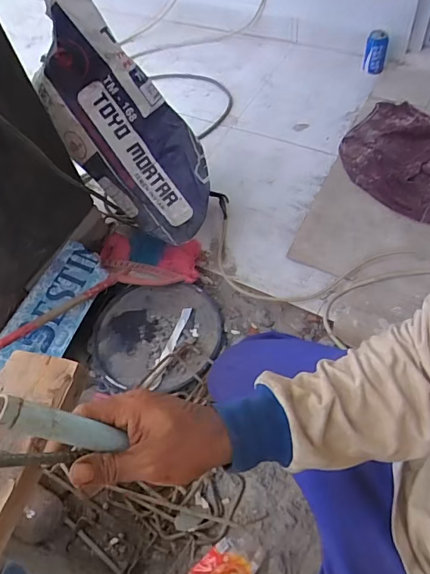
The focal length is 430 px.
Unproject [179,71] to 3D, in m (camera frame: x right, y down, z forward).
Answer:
(-0.127, -0.779, 1.569)

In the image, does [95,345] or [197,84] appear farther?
[197,84]

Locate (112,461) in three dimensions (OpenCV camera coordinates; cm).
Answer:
(-7.9, 13.4, 33.4)

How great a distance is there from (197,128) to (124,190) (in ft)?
1.86

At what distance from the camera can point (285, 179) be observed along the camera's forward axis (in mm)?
1220

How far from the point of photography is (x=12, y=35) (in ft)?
6.02

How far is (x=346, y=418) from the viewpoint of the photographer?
0.39 m

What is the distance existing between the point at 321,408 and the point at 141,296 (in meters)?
0.71

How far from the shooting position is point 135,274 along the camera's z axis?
1.03m

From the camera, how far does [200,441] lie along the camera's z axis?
0.35 metres

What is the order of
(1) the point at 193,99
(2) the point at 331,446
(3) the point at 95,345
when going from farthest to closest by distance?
1. (1) the point at 193,99
2. (3) the point at 95,345
3. (2) the point at 331,446

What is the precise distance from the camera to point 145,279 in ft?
3.38

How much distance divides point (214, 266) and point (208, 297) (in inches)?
3.73

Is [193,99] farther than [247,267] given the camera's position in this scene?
Yes

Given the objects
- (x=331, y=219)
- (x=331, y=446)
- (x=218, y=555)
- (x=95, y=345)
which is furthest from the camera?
(x=331, y=219)

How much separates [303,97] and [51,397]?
1.27m

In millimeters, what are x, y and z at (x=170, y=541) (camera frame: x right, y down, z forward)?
(-80, 456, 779)

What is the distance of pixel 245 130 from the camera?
1339mm

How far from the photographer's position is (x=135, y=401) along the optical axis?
13.79 inches

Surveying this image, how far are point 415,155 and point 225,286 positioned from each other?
2.090ft

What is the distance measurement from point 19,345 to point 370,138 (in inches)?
42.30

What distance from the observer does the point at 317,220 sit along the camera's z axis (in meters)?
1.10

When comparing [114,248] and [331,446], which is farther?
[114,248]
